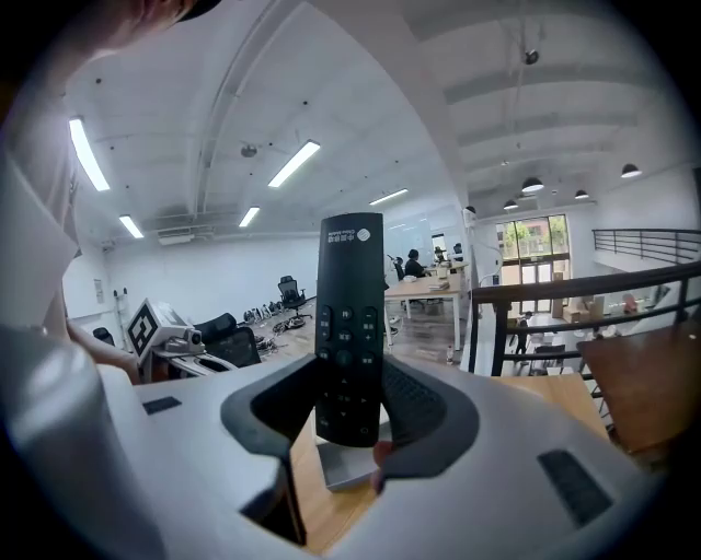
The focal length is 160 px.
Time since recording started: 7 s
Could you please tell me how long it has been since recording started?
7 seconds
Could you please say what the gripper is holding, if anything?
The gripper is holding a black remote control upright between its jaws.
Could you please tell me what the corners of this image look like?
The corners are dark, as the wide fisheye view fades to black around its edges.
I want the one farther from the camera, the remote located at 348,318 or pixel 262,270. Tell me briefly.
Pixel 262,270, I'd say.
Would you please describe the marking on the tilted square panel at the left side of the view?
It has a black and white blocky square marker pattern on it.
